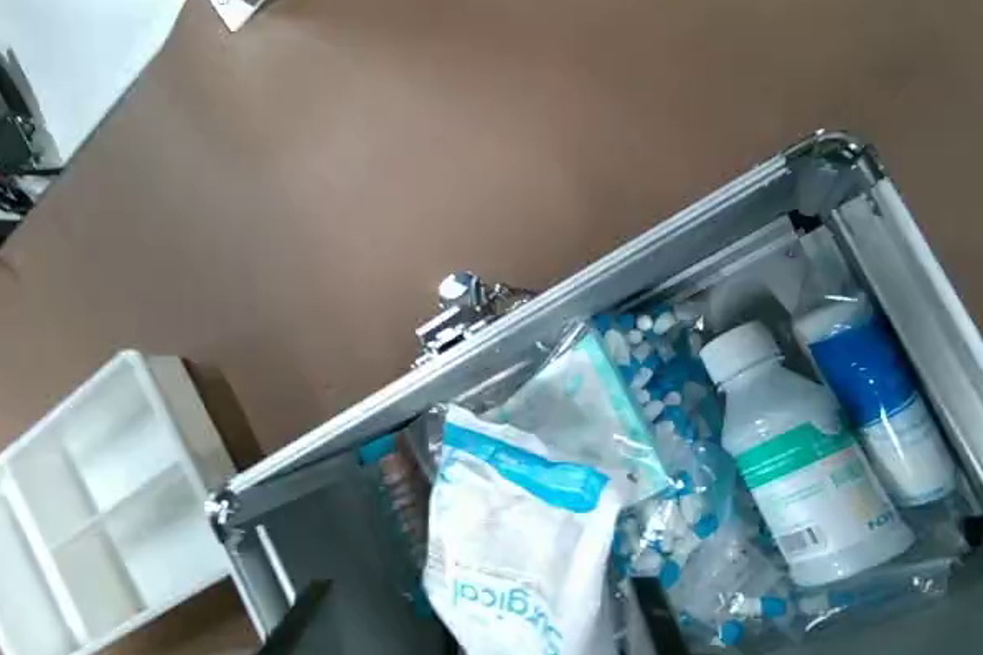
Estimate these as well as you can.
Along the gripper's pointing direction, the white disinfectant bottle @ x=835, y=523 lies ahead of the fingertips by 6.7 centimetres.
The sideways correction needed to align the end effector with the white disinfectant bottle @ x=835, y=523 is 11.7 centimetres to the right.
